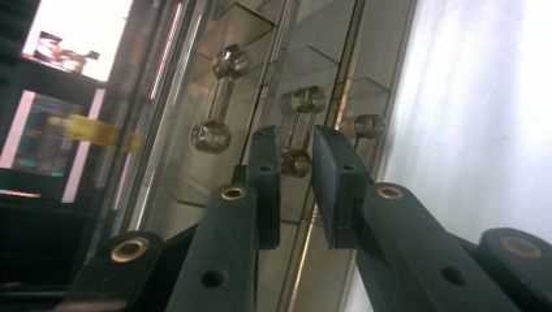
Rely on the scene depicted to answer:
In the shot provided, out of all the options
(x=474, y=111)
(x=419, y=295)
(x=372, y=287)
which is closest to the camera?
(x=419, y=295)

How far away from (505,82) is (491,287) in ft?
0.292

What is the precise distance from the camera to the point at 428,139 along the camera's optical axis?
123mm

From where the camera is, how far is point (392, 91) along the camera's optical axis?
14.2cm

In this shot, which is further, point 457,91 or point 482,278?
point 457,91

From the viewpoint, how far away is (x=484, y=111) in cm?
10.7

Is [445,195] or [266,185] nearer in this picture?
[266,185]

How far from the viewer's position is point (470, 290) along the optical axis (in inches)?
1.81

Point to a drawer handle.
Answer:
[297, 133]

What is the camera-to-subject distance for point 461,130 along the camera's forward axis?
0.368 ft

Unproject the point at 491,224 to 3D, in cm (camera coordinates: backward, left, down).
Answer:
(-9.7, -7.4, 2.3)

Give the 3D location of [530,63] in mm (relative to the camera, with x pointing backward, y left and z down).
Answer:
(-98, -89, -33)

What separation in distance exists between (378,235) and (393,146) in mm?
83

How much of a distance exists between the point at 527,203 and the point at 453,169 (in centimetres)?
2.6

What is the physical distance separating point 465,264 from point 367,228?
2.2 centimetres

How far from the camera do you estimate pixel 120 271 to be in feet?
0.176

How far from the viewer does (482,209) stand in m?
0.100

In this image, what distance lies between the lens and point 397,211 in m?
0.067
